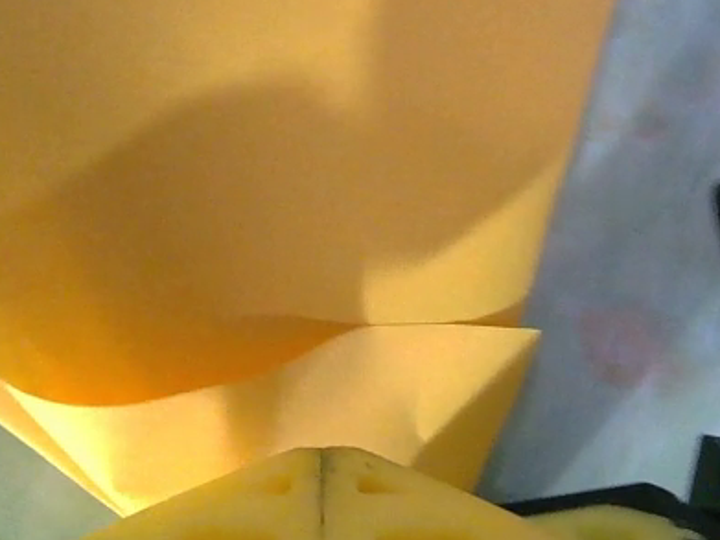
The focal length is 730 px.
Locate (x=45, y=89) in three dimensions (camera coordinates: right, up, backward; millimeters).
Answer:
(-33, 19, -72)

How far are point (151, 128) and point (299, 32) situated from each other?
0.024 meters

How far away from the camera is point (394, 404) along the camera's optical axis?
12.6 cm

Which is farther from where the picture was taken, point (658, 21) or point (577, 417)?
point (577, 417)

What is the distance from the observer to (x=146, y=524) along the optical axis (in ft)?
0.235

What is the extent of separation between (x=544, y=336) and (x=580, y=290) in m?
0.014

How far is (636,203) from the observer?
166mm

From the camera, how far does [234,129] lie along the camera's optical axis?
8.9 centimetres

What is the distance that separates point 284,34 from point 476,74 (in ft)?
0.129

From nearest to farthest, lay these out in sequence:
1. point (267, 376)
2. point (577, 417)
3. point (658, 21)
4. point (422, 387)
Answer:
1. point (267, 376)
2. point (422, 387)
3. point (658, 21)
4. point (577, 417)

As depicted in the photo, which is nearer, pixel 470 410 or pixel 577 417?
pixel 470 410

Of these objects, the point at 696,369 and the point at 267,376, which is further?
the point at 696,369

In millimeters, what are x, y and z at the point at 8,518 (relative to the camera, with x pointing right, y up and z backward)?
(-41, -29, -84)

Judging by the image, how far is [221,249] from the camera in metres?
0.093

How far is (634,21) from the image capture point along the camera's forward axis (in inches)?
5.71

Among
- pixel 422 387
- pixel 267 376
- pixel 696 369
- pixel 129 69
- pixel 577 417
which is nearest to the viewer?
pixel 129 69

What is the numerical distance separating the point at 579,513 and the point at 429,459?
29 millimetres

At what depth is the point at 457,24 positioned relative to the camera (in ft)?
0.364

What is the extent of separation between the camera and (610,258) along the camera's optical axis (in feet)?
0.542

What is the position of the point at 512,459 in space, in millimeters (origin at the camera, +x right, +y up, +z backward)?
(33, -40, -161)

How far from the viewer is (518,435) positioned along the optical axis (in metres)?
0.160

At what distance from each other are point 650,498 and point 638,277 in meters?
0.055

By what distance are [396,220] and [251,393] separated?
0.114ft
